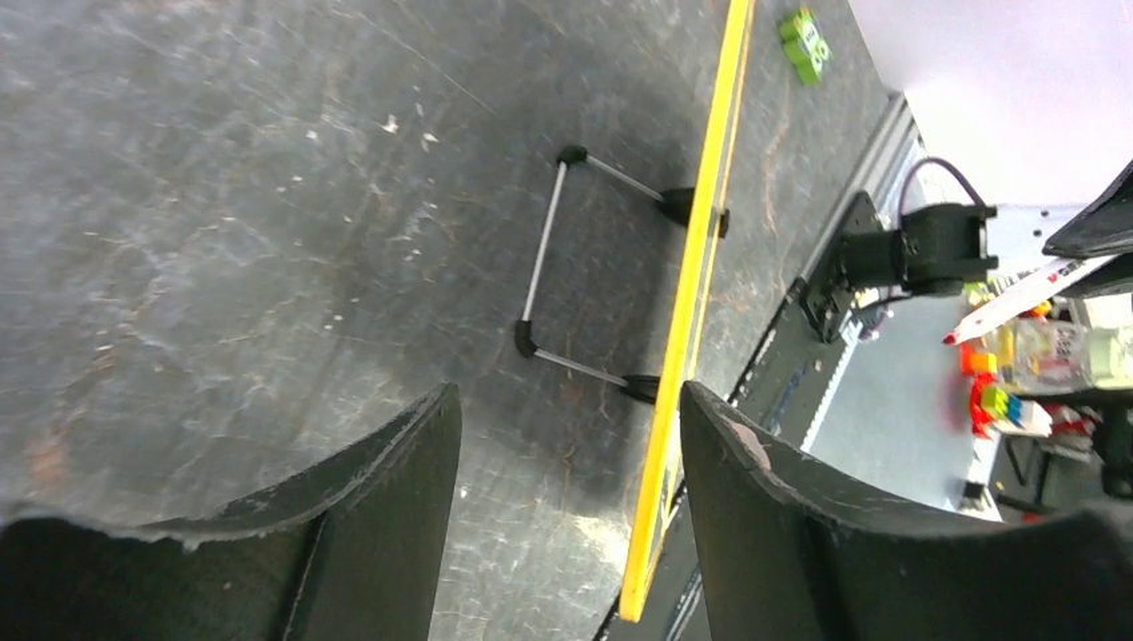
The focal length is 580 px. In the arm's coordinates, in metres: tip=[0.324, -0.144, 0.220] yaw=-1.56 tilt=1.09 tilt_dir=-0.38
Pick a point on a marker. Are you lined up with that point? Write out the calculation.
Marker: at (1064, 270)
Going straight down, the gripper lands at: (348, 382)
Error right in the image ≈ 0.170 m
Error up in the image ≈ 0.039 m
Image right, in the arm's axes = (cos(yaw), sin(yaw)) = (cos(-1.56), sin(-1.56)) = (0.011, -1.000)
Image up, in the arm's axes = (-sin(yaw), cos(yaw)) = (1.000, 0.011)
Move = error right × image right + error up × image up = 0.170 × (0.011, -1.000) + 0.039 × (1.000, 0.011) = (0.041, -0.170) m
Goal = tip + move = (0.324, -0.144) + (0.041, -0.170) = (0.365, -0.314) m
Length of the move = √(0.041² + (-0.170)²) = 0.175 m
Lined up (within 0.02 m)? 0.175 ≥ 0.02, so no
